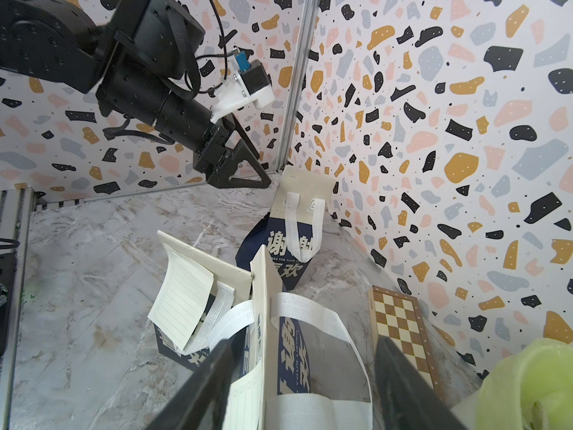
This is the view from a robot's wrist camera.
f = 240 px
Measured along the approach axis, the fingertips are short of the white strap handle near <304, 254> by 13.2 inches.
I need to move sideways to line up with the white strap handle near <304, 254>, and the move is 0.2 inches left.
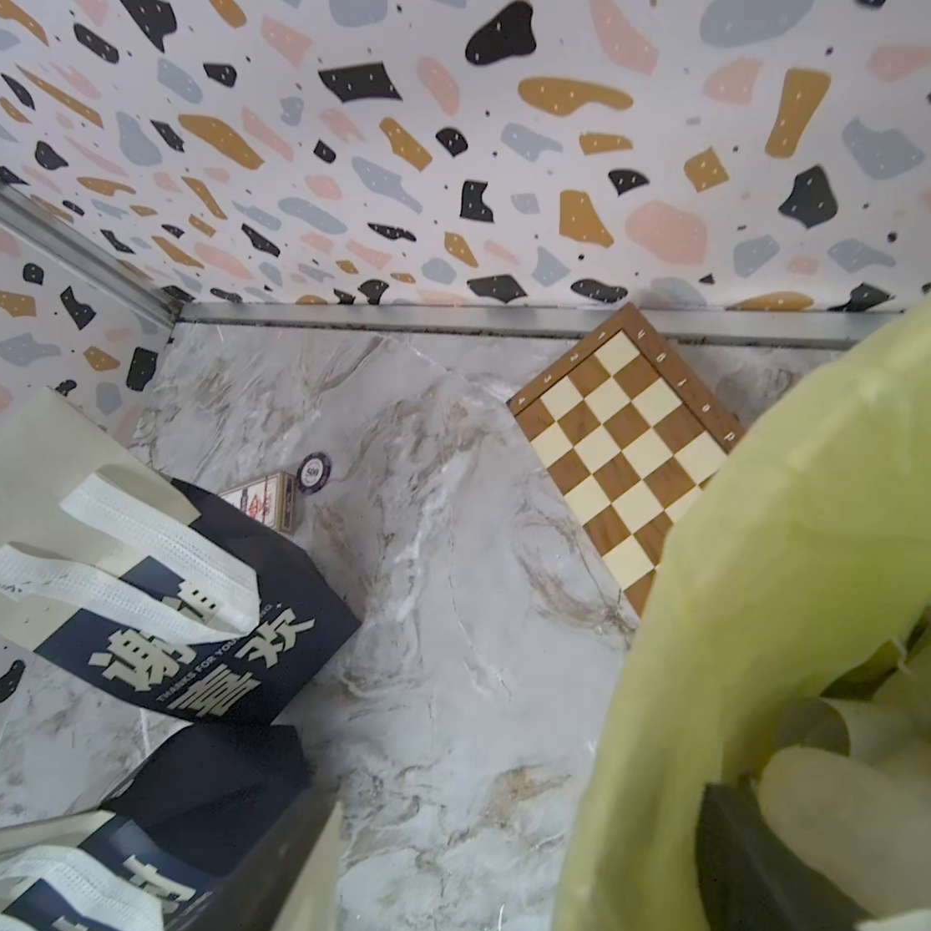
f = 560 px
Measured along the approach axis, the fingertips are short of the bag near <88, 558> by 8.2 inches.
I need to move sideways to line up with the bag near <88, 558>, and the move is 9.8 inches left.
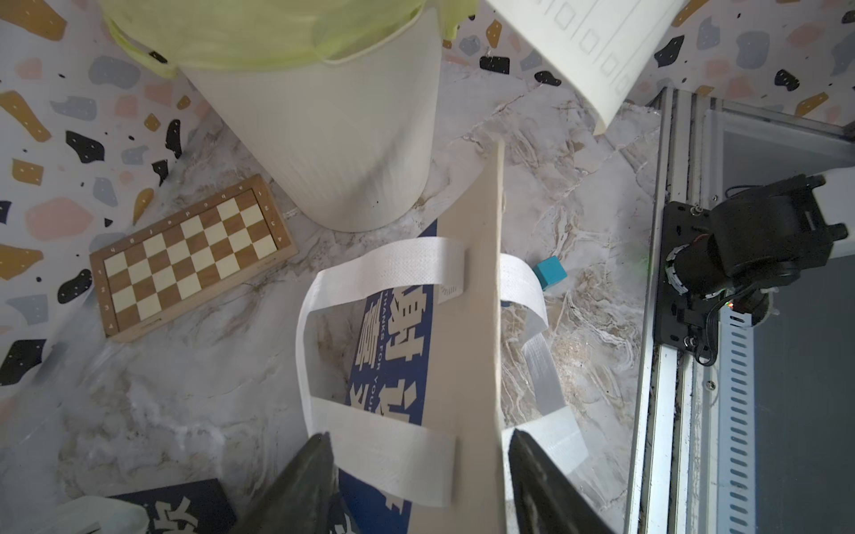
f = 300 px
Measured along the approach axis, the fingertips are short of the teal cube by 10.9 inches.
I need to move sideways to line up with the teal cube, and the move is 6.4 inches right.
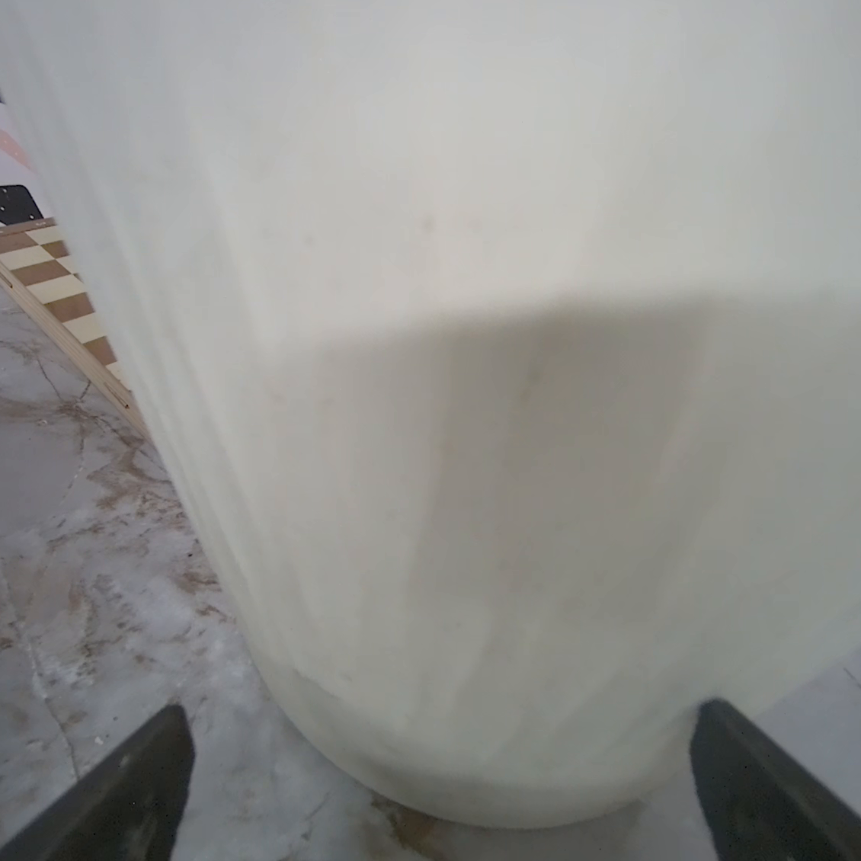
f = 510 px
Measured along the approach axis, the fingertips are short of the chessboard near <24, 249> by 11.0 inches.
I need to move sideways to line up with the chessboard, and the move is 10.8 inches left.
